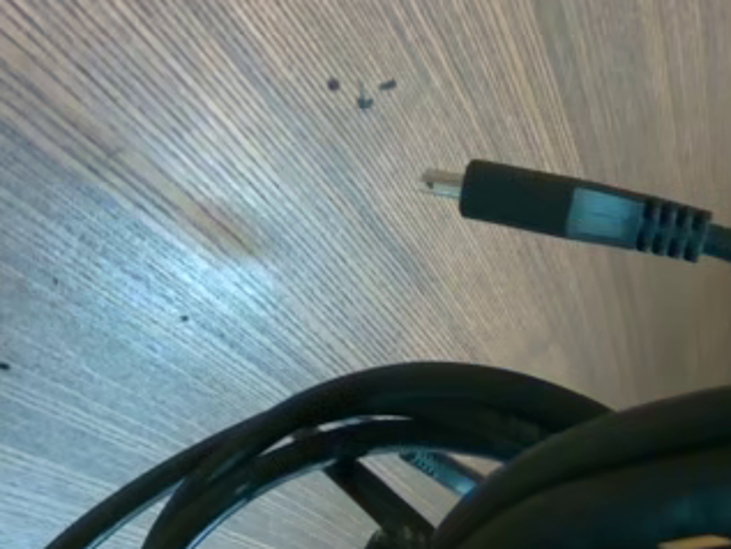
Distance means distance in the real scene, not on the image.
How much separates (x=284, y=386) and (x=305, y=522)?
99 millimetres

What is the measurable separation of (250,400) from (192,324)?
50 millimetres

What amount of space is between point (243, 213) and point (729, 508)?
20.3 cm

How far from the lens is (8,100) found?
18.8cm

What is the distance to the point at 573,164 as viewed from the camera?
35.0 cm

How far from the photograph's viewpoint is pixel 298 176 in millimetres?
255

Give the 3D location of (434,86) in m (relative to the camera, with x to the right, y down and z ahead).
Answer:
(0.025, -0.067, 0.270)

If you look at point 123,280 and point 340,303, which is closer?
point 123,280

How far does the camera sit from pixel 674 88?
0.374 m

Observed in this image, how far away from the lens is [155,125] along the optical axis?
0.214 meters

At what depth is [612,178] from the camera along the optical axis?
38.0cm

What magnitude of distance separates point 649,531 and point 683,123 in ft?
1.246

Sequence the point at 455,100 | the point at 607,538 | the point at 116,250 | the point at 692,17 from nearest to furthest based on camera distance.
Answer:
the point at 607,538, the point at 116,250, the point at 455,100, the point at 692,17

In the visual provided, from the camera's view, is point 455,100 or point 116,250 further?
point 455,100

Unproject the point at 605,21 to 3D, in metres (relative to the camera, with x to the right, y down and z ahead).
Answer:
(0.101, -0.107, 0.311)

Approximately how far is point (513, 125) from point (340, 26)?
0.103 meters

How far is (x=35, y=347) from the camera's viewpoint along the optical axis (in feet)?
0.744

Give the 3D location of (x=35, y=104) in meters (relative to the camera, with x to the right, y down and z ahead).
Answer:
(-0.080, -0.041, 0.192)

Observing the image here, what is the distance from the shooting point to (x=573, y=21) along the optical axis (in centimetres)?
29.8

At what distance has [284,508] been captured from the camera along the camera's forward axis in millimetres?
349

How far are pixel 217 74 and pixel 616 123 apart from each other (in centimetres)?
21.5

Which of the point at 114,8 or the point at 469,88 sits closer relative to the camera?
the point at 114,8

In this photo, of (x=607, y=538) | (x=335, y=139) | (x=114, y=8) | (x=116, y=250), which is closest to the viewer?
(x=607, y=538)
